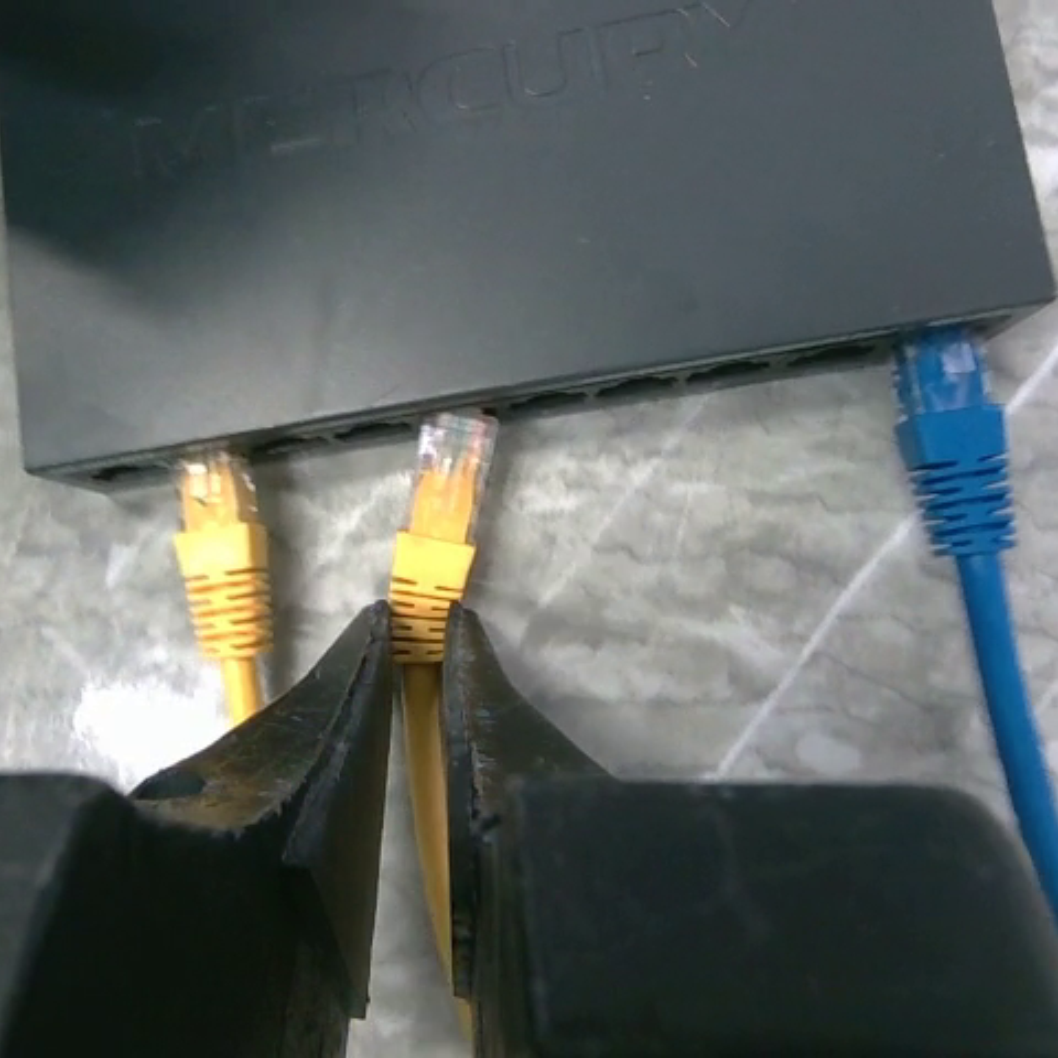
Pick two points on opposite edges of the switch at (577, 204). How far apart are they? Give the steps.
Physical span ≈ 15.8 cm
Edges: (8, 247), (1028, 171)
Span in pixels = sqrt((1028 - 8)^2 + (247 - 171)^2) = 1023 px
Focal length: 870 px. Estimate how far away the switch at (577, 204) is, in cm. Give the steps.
Distance from the camera = focal length * physical span / span in pixels = 870 * 15.8 / 1023 = 13.4 cm
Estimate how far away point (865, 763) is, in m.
0.142
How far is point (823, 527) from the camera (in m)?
0.146
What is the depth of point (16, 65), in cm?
14.6
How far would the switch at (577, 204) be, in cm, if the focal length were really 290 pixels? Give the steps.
Distance from the camera = focal length * physical span / span in pixels = 290 * 15.8 / 1023 = 4.5 cm
